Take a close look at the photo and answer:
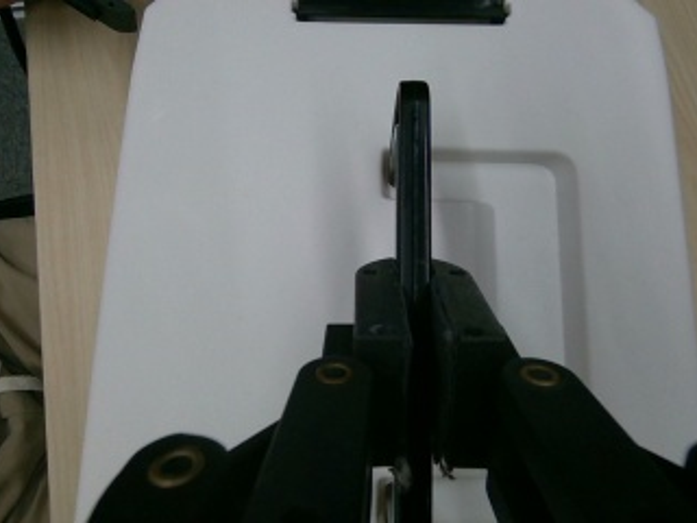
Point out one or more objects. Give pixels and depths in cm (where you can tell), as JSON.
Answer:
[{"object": "black latch", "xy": [399, 9]}, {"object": "handle", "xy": [414, 205], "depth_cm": 9.3}]

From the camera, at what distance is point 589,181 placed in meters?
0.132

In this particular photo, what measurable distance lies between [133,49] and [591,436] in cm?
42.4

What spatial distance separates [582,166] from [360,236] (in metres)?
0.067

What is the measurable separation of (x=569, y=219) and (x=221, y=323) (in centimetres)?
10.2

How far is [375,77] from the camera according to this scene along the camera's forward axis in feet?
0.464

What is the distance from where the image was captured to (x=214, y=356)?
0.127 metres

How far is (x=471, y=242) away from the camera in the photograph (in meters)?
0.135

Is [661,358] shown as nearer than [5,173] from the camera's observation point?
Yes

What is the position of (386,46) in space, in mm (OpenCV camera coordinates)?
(12, -65, 144)

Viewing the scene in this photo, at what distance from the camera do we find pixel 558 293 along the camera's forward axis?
13.1cm

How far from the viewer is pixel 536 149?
137mm

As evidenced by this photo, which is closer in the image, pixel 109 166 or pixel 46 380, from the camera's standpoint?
pixel 46 380

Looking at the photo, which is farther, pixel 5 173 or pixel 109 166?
pixel 5 173

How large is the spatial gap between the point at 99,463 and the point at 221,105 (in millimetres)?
103

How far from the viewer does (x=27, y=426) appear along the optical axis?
1.284ft

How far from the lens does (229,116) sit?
141 millimetres

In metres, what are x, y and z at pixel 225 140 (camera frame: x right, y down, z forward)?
(-0.036, -0.035, 0.139)
